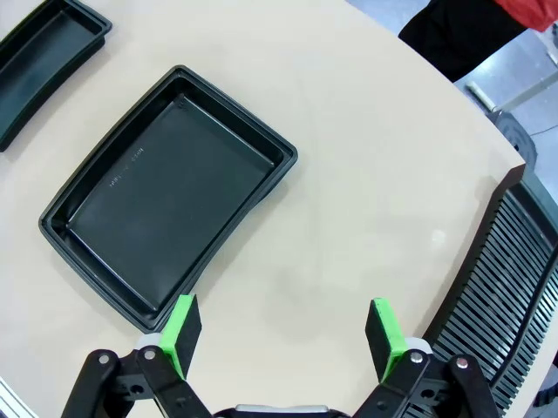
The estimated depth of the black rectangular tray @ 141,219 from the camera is 25.2 cm.
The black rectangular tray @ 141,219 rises 2.9 cm from the table.
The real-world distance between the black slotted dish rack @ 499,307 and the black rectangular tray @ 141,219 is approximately 37.2 cm.
